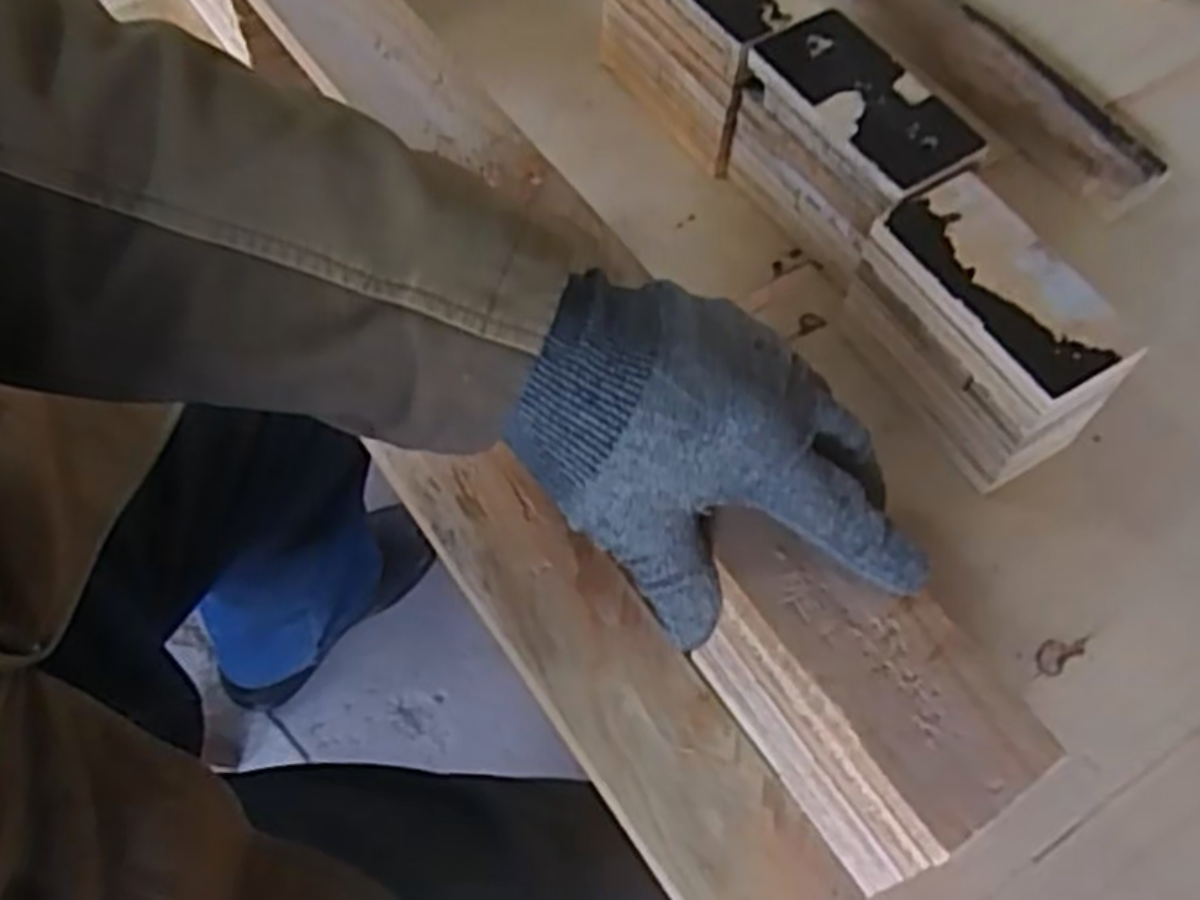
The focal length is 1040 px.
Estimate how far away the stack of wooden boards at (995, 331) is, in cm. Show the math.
Edges: (883, 211), (1074, 439)
Real size ≈ 14.4 cm
Size in the image = √((1074 − 883)² + (439 − 211)²) = 297 px
Depth = focal length × real size ÷ size in the image = 1040 × 14.4 ÷ 297 = 50.4 cm
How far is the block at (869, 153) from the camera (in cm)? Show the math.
Edges: (753, 43), (909, 196)
Real size ≈ 11.6 cm
Size in the image = √((909 − 753)² + (196 − 43)²) = 219 px
Depth = focal length × real size ÷ size in the image = 1040 × 11.6 ÷ 219 = 55.1 cm
